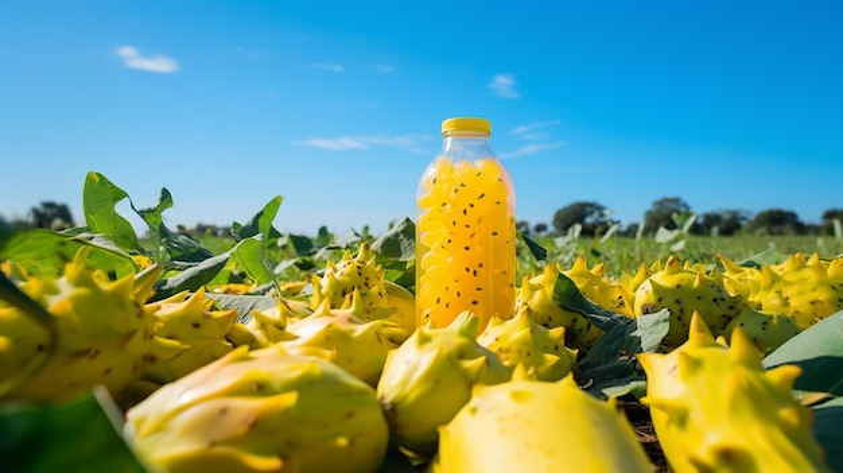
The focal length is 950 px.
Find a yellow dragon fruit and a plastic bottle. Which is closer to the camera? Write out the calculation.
Yellow dragon fruit: at (434, 380), depth ≈ 51.6 cm
Plastic bottle: at (465, 231), depth ≈ 77.9 cm
Compare the depths: 51.6 < 77.9
Answer: yellow dragon fruit
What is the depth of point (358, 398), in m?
0.483
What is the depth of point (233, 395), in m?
0.457
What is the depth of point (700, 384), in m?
0.485
